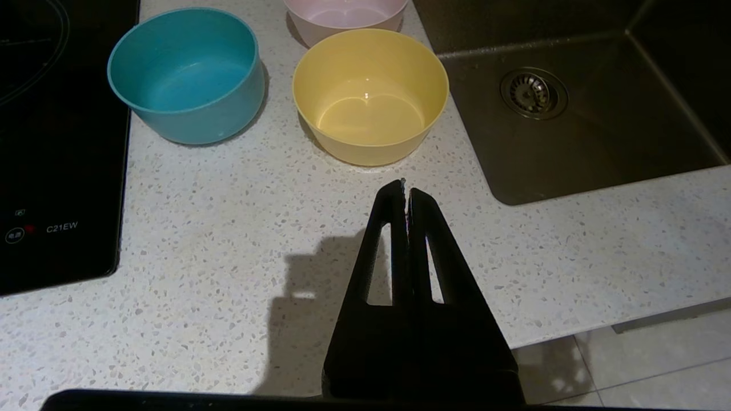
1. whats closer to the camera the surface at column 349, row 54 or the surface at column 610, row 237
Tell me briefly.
The surface at column 610, row 237 is nearer.
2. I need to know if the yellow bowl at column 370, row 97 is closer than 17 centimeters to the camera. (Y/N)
N.
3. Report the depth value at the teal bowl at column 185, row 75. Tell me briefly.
The teal bowl at column 185, row 75 sits about 35.0 centimeters away.
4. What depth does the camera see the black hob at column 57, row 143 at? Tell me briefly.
Roughly 31.7 centimeters from the viewpoint.
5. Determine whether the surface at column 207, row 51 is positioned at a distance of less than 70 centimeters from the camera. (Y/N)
Y.
